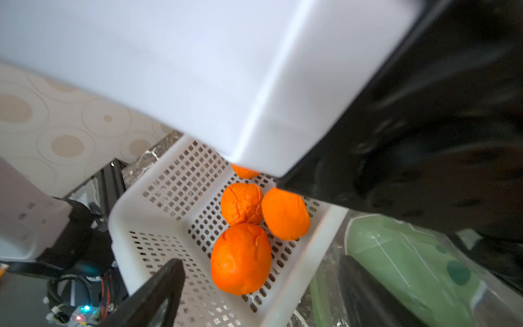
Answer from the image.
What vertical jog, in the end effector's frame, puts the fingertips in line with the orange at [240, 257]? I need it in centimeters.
Down: 8.9 cm
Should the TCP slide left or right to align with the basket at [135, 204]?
Left
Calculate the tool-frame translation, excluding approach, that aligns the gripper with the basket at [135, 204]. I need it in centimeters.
Left: 18.4 cm and down: 8.1 cm
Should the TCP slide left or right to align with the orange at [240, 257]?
Left
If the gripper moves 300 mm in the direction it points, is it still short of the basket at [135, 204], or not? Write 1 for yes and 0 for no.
0
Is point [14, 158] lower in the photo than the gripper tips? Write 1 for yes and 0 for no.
0
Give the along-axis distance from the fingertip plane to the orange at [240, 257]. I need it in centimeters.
7.4 cm
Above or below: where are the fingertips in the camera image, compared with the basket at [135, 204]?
Below
